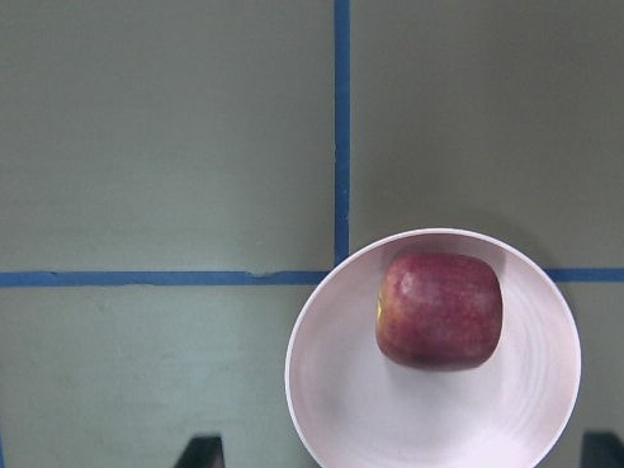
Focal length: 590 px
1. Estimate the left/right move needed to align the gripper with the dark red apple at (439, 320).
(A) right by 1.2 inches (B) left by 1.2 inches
A
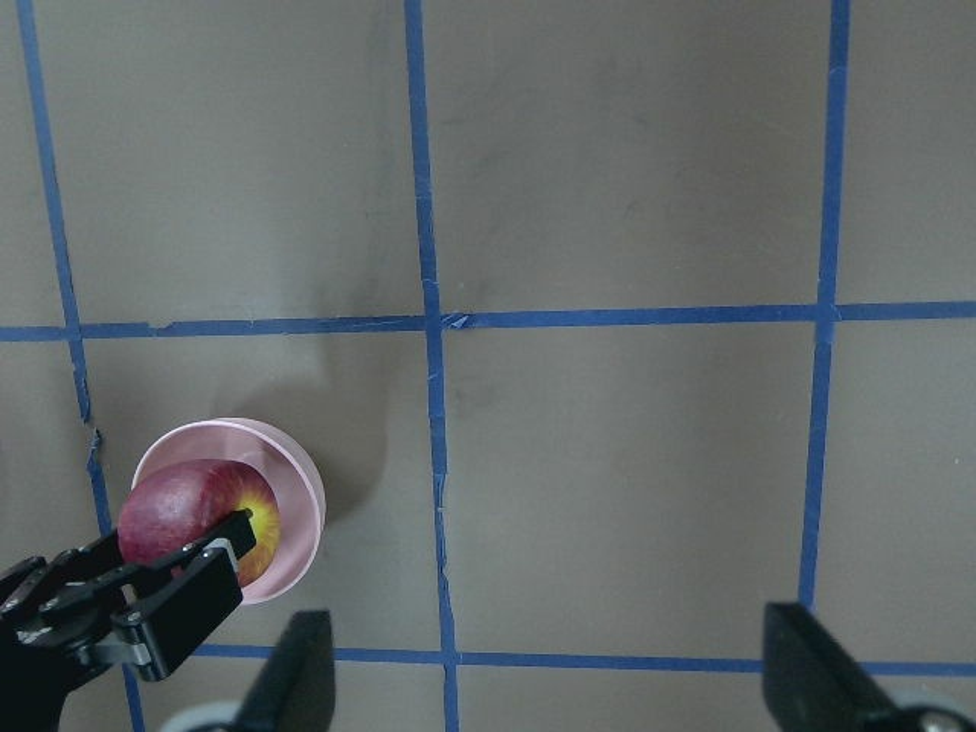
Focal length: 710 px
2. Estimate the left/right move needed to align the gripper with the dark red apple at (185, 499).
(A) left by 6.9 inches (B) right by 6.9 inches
A
